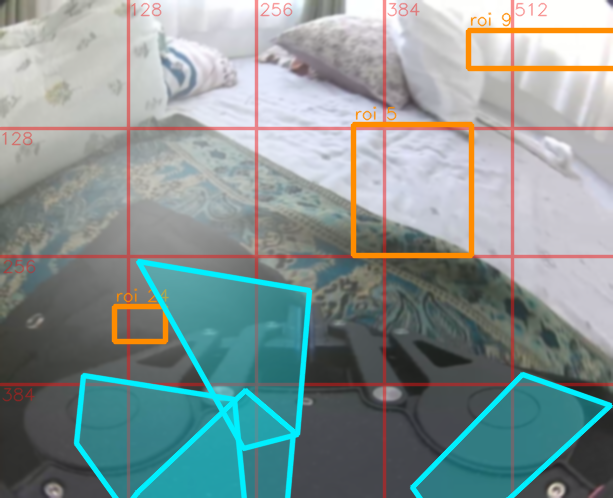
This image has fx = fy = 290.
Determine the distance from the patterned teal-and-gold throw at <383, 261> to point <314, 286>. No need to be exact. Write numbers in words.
seven centimetres
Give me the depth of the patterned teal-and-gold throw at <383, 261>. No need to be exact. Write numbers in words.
twenty-four centimetres
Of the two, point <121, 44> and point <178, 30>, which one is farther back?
point <178, 30>
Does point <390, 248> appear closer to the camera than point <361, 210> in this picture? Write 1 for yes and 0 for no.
1
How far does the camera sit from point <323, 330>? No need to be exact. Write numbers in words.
eleven centimetres
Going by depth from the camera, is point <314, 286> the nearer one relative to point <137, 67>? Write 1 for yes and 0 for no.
1
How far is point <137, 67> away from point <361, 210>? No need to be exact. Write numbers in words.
forty centimetres
